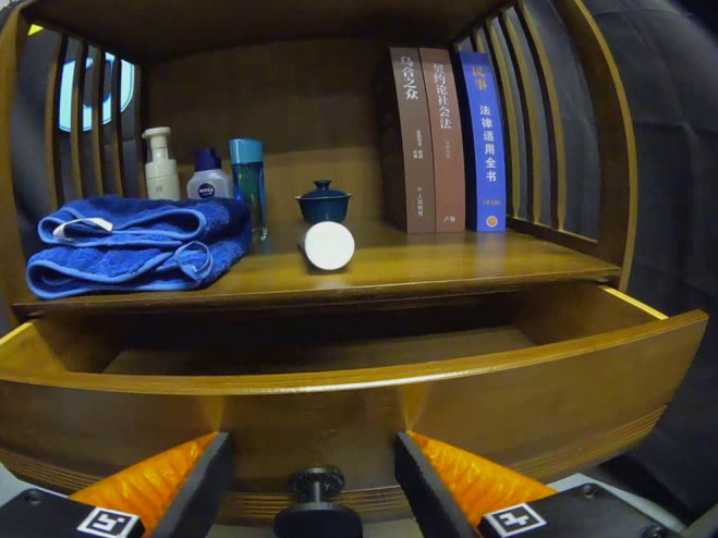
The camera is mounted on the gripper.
How far is point x=567, y=337 away from point x=202, y=236? Report lengths in cm.

35.1 cm

How far from the camera would you say point x=31, y=416 is? Report lengths in cm.

10.8 cm

Point x=62, y=425 to point x=31, y=416, how far? Report lengths in cm.

2.5 cm

Is point x=428, y=66 farther from the camera than point x=513, y=527? True or false?

True

